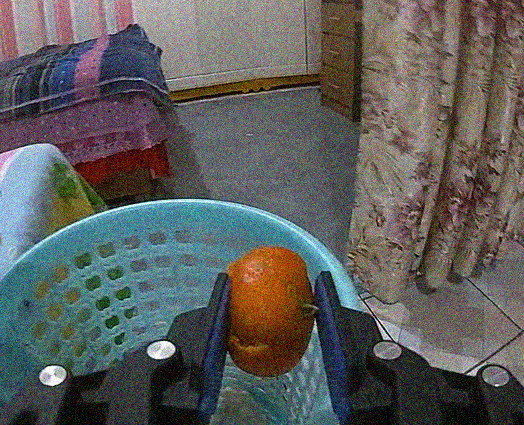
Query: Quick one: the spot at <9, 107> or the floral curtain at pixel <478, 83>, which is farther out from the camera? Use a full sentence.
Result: Of the floral curtain at pixel <478, 83> and the spot at <9, 107>, the one sitting further away is the spot at <9, 107>.
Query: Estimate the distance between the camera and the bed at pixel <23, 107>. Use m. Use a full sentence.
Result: Measured from the camera, the bed at pixel <23, 107> is 0.943 meters away.
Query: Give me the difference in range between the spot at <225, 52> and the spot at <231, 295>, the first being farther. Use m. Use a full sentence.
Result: Depth-wise, the spot at <225, 52> exceeds the spot at <231, 295> by 2.269 meters.
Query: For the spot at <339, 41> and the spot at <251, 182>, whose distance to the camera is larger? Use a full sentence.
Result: Comparing the spot at <251, 182> and the spot at <339, 41>, the more distant object is the spot at <339, 41>.
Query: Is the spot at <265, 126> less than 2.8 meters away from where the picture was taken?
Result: Yep
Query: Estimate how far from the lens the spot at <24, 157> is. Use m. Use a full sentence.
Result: The camera is separated from the spot at <24, 157> by 0.444 meters.
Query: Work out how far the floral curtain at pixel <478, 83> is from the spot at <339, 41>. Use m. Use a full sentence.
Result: Measured in 3D, the distance from the floral curtain at pixel <478, 83> to the spot at <339, 41> is 1.479 meters.
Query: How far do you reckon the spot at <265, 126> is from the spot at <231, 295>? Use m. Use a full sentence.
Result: The Euclidean distance from the spot at <265, 126> to the spot at <231, 295> measures 1.871 meters.
